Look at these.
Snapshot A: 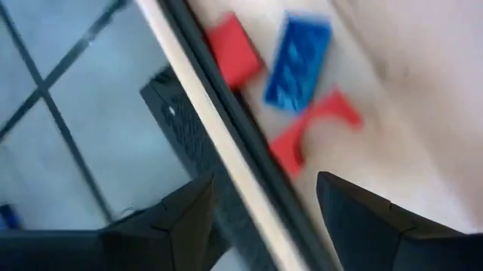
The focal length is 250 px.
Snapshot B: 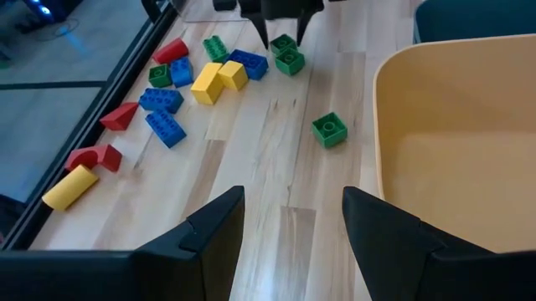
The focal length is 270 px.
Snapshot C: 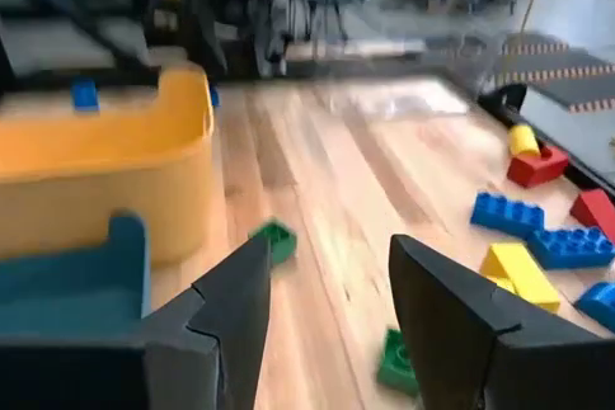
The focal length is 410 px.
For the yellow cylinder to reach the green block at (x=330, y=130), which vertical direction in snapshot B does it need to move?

up

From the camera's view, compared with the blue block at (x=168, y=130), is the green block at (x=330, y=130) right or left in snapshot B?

right

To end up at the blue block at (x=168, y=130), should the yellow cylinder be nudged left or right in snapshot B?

right

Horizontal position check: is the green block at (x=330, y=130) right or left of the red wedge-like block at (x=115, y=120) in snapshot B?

right

